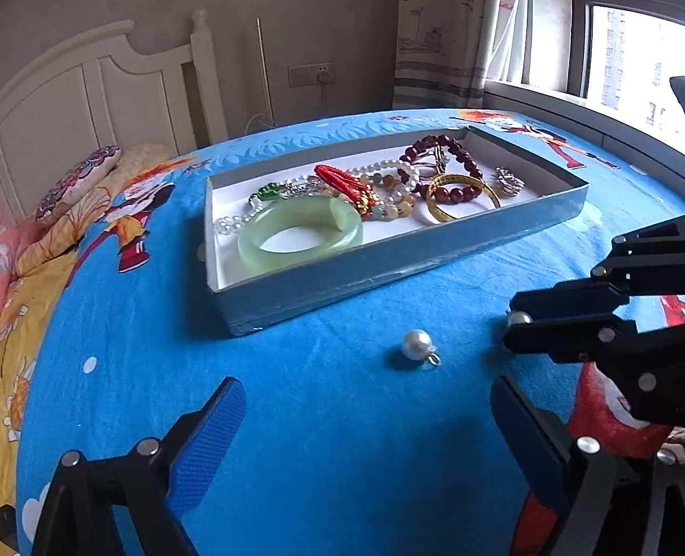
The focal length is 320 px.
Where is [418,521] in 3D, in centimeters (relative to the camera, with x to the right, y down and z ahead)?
(2.4, 8.3, 8.3)

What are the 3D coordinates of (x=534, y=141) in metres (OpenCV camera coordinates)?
(0.287, -0.214, 0.389)

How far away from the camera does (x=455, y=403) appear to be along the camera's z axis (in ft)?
0.384

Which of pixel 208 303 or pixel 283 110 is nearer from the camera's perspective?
pixel 208 303

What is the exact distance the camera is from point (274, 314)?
0.506 ft

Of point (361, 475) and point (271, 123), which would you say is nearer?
point (361, 475)

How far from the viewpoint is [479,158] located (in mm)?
311

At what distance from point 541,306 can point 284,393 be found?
0.412 ft

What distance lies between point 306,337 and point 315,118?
1.177 m

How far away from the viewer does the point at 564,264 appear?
0.571 ft

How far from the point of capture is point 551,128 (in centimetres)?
48.0

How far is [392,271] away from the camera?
16.7 cm

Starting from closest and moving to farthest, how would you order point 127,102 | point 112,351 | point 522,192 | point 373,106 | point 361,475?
point 361,475 < point 112,351 < point 522,192 < point 127,102 < point 373,106

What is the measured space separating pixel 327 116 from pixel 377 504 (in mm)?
1269

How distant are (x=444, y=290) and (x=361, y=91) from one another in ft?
3.954

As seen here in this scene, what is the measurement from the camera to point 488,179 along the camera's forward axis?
270 mm

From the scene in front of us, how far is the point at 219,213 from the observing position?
247mm

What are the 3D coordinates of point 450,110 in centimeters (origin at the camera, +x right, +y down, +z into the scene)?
(21.0, -34.1, 55.1)

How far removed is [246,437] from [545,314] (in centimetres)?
14.7

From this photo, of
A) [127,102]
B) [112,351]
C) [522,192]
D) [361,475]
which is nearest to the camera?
[361,475]

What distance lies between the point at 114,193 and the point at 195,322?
78.9 cm

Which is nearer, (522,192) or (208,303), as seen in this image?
(208,303)

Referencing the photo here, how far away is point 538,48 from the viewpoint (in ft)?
2.115
